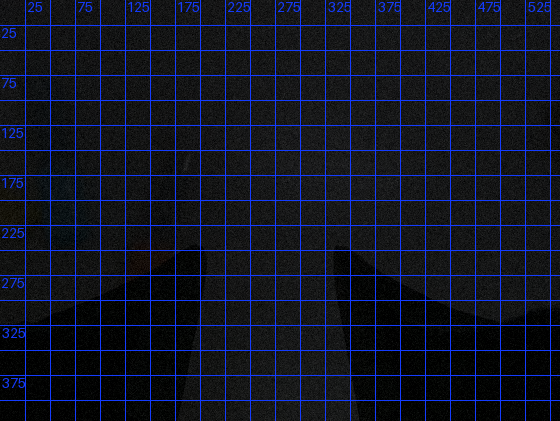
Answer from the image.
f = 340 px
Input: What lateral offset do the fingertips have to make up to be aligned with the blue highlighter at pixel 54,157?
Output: 13.1 centimetres left
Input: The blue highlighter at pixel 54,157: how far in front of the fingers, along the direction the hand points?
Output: 7.4 centimetres
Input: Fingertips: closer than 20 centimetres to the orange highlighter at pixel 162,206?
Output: Yes
